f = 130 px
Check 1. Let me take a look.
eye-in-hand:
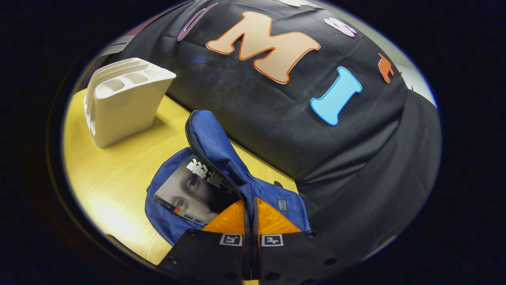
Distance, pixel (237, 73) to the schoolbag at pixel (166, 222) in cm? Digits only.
53.9
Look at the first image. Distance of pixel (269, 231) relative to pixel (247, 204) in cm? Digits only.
4.5
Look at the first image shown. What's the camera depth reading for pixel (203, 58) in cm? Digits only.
38.2
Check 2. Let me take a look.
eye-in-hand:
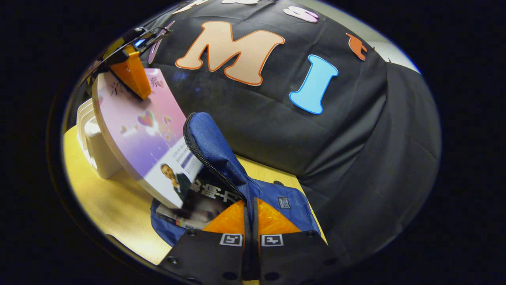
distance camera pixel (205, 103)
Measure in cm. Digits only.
47.0
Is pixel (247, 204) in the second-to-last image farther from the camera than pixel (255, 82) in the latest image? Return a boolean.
false
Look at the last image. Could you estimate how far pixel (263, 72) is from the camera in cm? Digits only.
40.9
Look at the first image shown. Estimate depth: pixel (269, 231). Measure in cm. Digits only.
7.4
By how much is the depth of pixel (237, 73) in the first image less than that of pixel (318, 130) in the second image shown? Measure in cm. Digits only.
10.5
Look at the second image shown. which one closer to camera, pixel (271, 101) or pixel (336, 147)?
pixel (271, 101)
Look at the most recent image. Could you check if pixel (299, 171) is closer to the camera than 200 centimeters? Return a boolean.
true
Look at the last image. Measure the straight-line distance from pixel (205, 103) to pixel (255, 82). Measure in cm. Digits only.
22.3
